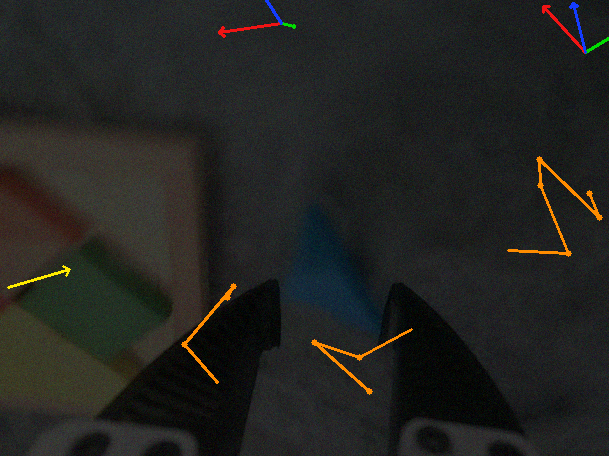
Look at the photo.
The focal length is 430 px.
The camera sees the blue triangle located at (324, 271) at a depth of 13.1 cm.
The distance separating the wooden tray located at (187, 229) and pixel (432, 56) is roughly 8.3 cm.
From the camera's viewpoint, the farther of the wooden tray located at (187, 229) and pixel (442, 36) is the wooden tray located at (187, 229).
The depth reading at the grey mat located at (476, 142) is 12.0 cm.
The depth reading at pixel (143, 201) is 13.0 cm.
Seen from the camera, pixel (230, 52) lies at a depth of 11.1 cm.
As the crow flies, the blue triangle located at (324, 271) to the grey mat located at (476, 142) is 5.7 cm.
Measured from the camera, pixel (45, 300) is 14.0 cm away.
